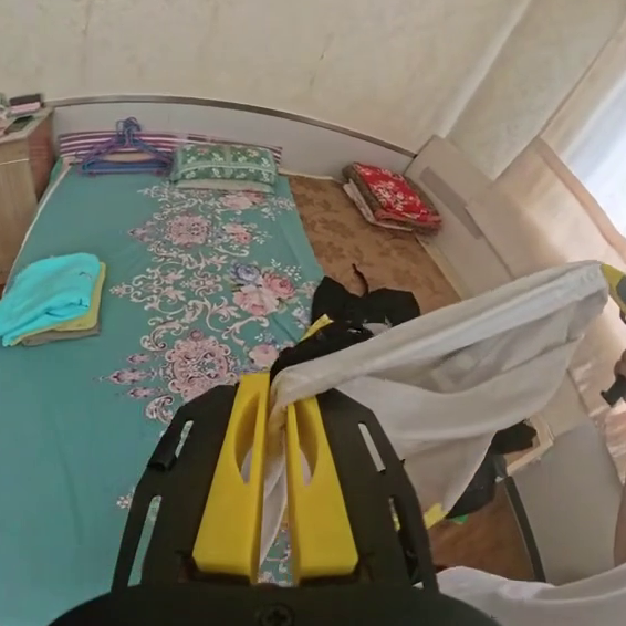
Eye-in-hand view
Give me the depth of point (74, 511). In feet, please. Number only.
Answer:
1.8
Distance of point (530, 455) from the lens, in feet? Number only.
Answer:
4.7
Can the camera see the teal mat right now? True or false?
Answer:
True.
